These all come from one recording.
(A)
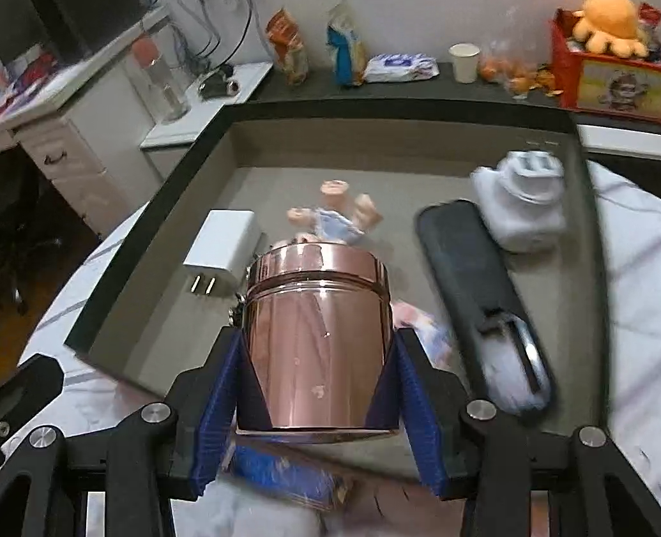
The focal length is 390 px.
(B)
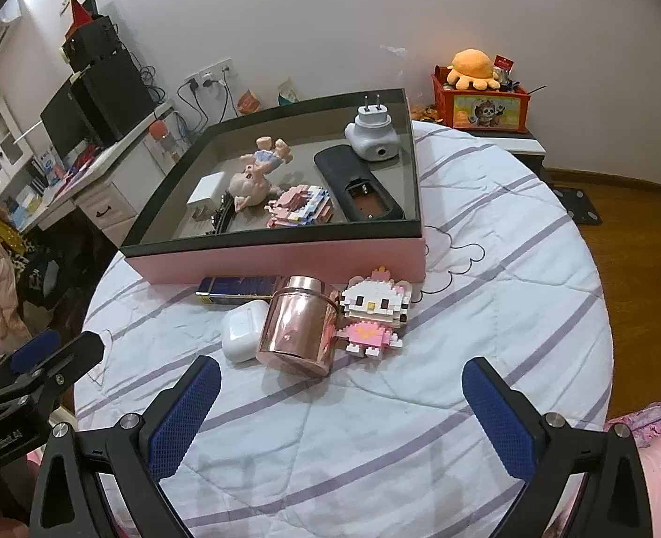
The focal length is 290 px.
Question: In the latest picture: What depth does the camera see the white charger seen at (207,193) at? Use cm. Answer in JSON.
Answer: {"value_cm": 30.1}

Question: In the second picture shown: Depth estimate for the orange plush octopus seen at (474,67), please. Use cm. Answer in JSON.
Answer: {"value_cm": 69.2}

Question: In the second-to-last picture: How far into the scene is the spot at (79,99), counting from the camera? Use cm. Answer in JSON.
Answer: {"value_cm": 78.5}

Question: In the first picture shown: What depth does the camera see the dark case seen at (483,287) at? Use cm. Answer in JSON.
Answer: {"value_cm": 20.7}

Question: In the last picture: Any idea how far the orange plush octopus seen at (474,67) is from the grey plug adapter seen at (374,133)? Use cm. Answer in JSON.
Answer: {"value_cm": 80.0}

